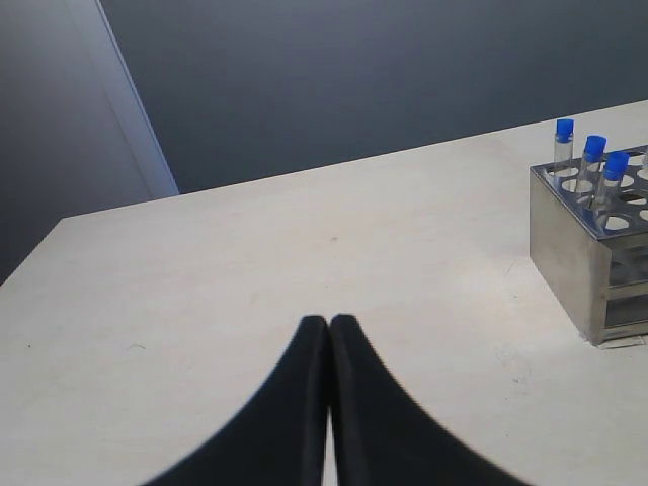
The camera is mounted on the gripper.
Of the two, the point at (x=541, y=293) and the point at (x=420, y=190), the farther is the point at (x=420, y=190).
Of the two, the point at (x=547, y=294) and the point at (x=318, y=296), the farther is the point at (x=318, y=296).
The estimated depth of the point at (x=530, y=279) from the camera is 421 mm.
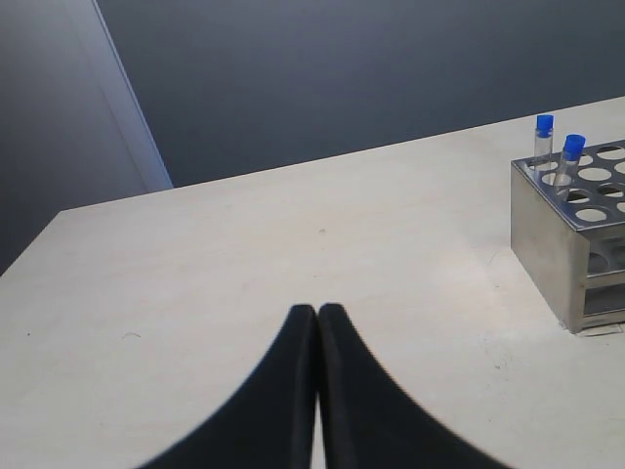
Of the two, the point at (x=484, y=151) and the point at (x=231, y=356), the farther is the point at (x=484, y=151).
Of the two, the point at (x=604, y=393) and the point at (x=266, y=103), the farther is the point at (x=266, y=103).
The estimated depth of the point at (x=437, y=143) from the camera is 683 mm.
